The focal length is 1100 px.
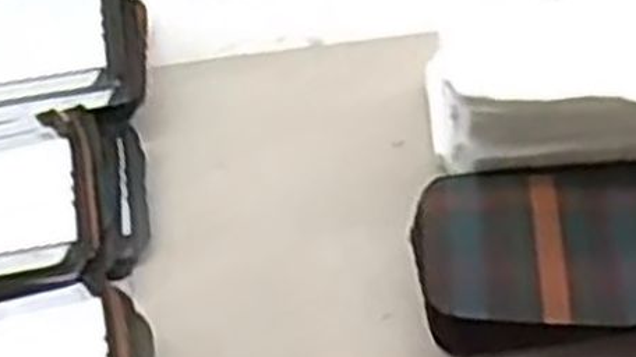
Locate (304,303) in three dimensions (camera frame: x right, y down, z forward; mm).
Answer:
(-6, 55, 486)

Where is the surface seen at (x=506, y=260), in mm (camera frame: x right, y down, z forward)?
(78, 33, 452)

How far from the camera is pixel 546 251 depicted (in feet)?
1.506

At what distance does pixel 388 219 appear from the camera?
502mm

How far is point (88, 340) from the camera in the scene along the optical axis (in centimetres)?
45.1

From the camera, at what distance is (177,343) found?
0.477m

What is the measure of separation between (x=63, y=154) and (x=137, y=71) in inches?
2.56

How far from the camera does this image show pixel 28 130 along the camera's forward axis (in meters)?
0.511

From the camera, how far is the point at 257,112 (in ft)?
1.792

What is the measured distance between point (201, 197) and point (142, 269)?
0.150ft

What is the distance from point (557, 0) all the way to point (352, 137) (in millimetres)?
118

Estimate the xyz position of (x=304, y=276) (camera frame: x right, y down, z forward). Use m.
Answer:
(-0.006, 0.044, 0.494)

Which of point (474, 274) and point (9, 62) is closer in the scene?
point (474, 274)

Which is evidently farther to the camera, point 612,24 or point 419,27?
point 419,27

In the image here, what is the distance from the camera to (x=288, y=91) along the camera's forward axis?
55.2 cm

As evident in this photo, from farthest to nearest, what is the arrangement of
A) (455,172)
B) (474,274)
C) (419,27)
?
(419,27) > (455,172) > (474,274)

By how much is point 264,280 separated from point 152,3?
17.6 centimetres

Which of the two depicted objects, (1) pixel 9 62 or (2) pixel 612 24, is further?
(1) pixel 9 62

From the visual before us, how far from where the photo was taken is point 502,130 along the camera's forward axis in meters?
0.471

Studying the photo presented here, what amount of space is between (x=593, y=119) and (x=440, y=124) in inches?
2.74

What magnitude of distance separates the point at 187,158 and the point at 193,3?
0.096 metres

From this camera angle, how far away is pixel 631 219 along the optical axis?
0.462m

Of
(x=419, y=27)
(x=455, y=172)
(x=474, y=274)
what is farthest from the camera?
(x=419, y=27)
